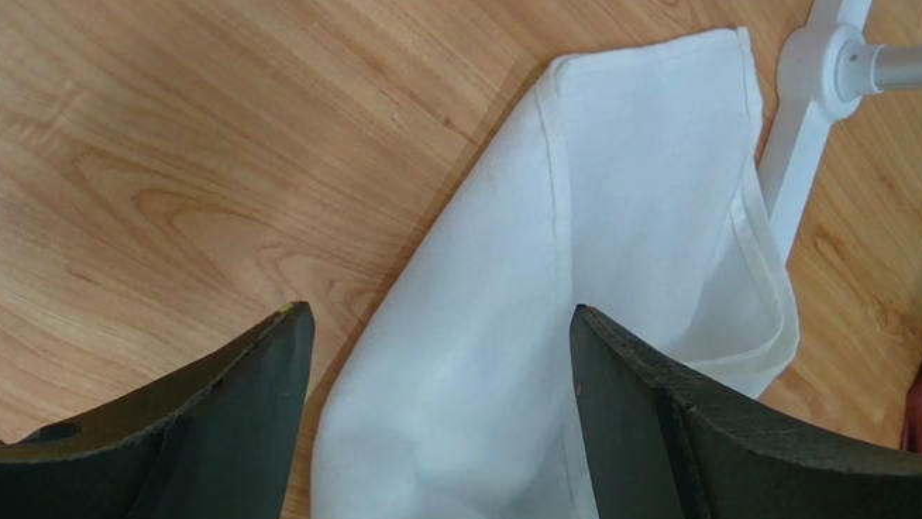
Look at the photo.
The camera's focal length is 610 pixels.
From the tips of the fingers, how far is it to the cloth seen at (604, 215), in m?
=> 0.155
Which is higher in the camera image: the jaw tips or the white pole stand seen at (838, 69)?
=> the white pole stand seen at (838, 69)
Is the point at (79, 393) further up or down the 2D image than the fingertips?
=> down
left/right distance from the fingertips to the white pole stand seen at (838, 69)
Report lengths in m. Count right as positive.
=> 0.229
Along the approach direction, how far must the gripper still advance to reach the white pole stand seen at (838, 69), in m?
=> 0.223
